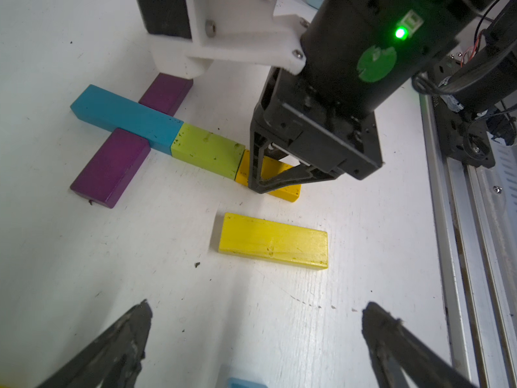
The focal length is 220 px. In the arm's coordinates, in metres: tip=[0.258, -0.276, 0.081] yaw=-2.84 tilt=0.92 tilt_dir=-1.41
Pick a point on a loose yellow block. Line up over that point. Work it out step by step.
Loose yellow block: at (273, 240)
Spot straight below the gripper: (237, 308)
Error right in the image: about 0.026 m
Error up in the image: about 0.047 m
Image right, in the arm's axes = (cos(yaw), sin(yaw)) = (cos(-2.84), sin(-2.84)) = (-0.955, -0.297)
Image up, in the arm's axes = (-sin(yaw), cos(yaw)) = (0.297, -0.955)
Move = error right * image right + error up * image up = 0.026 * (-0.955, -0.297) + 0.047 * (0.297, -0.955) = (-0.011, -0.053) m
Target = tip + move = (0.258, -0.276) + (-0.011, -0.053) = (0.247, -0.329) m
Distance to move = sqrt((-0.011)^2 + (-0.053)^2) = 0.054 m
Lined up to begin with (within 0.02 m)? 0.054 >= 0.02, so no
